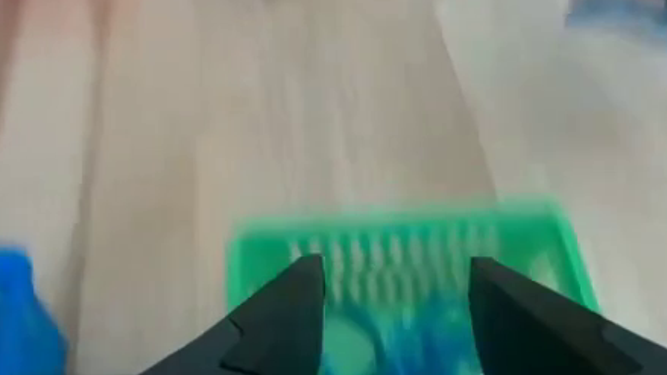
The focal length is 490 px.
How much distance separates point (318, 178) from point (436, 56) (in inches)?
4.04

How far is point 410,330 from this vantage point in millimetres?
198

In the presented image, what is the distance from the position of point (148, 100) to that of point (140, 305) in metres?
0.107

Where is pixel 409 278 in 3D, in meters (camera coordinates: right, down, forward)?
(0.029, 0.035, 0.189)

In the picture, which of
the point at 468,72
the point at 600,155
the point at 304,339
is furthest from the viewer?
the point at 468,72

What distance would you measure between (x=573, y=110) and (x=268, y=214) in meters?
0.170

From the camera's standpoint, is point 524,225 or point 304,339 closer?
point 304,339

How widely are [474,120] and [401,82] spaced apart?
0.044 m

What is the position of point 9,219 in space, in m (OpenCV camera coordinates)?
(-0.142, 0.014, 0.221)

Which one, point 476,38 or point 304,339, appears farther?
point 476,38

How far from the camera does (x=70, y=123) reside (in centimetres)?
24.7

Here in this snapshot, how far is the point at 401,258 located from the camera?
17.8 cm

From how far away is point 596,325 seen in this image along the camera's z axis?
2.85 inches

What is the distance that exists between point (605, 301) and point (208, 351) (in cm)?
19.8

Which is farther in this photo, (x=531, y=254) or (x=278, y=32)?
(x=278, y=32)

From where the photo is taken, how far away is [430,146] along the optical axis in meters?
0.245

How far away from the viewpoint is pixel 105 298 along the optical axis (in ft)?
0.672

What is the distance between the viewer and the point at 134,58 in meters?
0.269

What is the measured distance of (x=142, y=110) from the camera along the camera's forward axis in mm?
252

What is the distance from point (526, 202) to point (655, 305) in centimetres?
6.9

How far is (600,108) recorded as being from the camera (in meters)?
0.260

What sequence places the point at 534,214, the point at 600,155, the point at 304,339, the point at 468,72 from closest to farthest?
the point at 304,339 → the point at 534,214 → the point at 600,155 → the point at 468,72

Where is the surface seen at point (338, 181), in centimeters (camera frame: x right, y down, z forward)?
(0.2, -0.3, 23.4)
